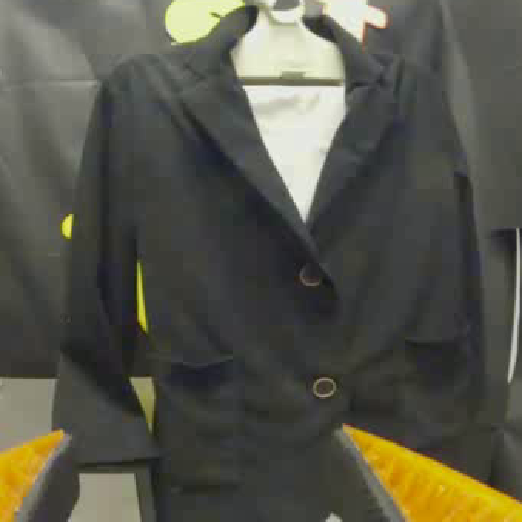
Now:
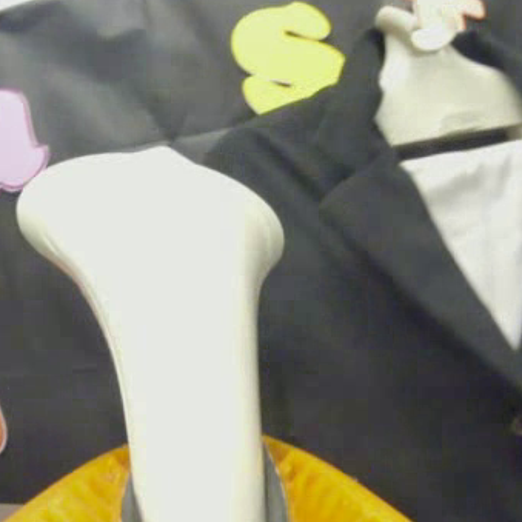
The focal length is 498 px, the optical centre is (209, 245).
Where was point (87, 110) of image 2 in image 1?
[38, 47]
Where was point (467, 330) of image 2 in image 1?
[263, 186]
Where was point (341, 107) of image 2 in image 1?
[208, 44]
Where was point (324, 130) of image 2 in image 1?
[193, 55]
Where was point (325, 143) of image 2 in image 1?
[192, 62]
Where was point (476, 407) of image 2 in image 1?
[264, 244]
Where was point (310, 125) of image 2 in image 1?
[186, 53]
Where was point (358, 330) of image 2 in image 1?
[185, 176]
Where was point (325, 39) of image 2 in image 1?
hidden
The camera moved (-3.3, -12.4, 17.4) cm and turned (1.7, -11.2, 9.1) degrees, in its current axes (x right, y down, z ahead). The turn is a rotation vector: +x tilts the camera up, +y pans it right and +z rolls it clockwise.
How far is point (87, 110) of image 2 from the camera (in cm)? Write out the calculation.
In image 1: (38, 47)
Lens distortion: too large to triangulate
Depth ≈ 74.1 cm
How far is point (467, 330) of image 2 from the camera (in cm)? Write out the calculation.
In image 1: (263, 186)
Lens distortion: too large to triangulate
Depth ≈ 27.0 cm
